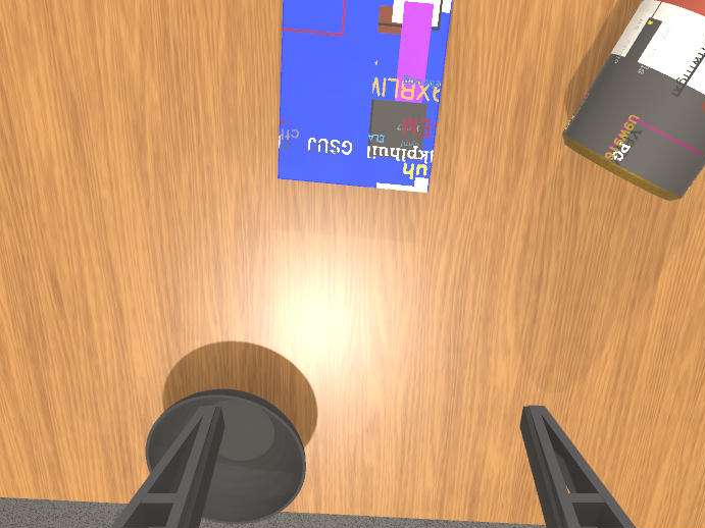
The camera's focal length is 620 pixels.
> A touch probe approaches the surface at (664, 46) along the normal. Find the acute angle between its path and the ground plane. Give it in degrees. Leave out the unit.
45
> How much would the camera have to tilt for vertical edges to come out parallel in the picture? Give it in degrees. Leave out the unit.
68
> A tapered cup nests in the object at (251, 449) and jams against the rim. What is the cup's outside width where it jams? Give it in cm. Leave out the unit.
11.0
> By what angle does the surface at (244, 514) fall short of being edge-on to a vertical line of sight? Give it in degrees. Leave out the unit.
15
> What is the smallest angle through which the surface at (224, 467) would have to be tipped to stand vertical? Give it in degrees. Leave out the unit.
50
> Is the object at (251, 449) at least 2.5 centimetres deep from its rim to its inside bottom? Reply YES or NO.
YES
